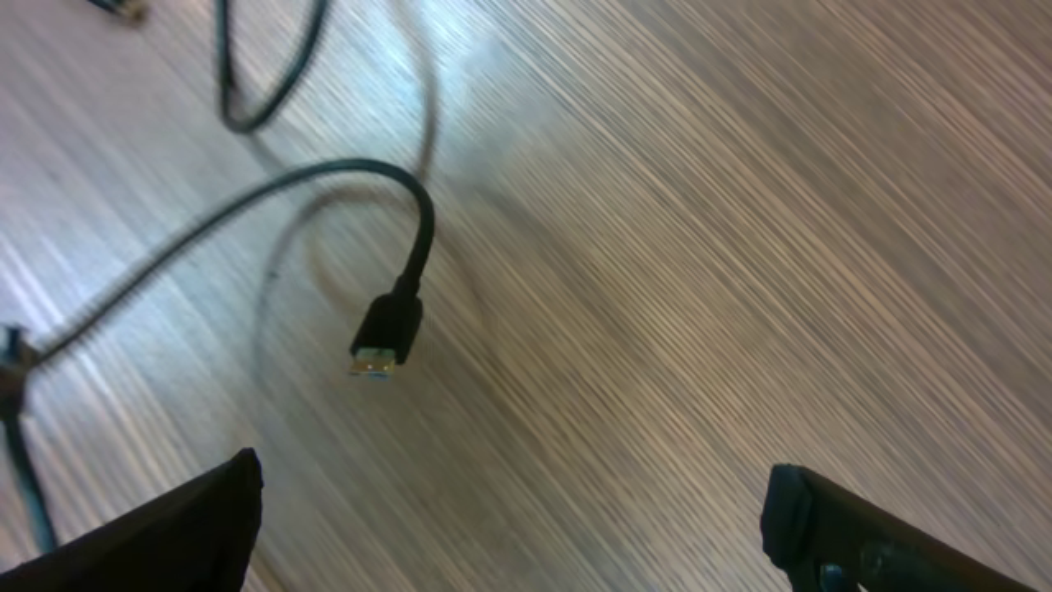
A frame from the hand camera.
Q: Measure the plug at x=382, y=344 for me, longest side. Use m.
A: I'd guess 0.038m.
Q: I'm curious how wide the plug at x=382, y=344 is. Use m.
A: Looks like 0.023m.
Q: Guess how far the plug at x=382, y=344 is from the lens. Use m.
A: I'd estimate 0.227m.
